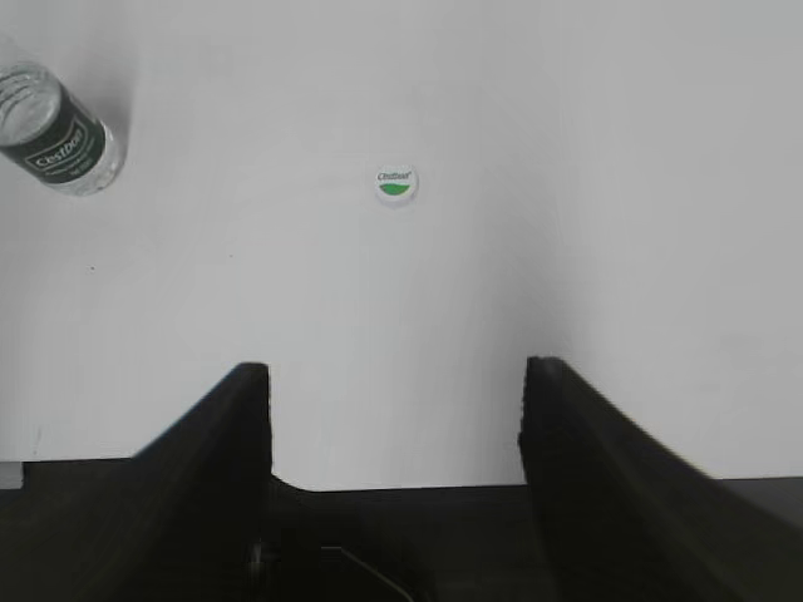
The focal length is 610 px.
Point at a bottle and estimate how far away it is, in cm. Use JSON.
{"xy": [52, 137], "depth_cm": 40.7}
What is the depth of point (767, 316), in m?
0.40
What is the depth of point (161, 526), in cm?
6.9
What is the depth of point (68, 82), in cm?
49.4
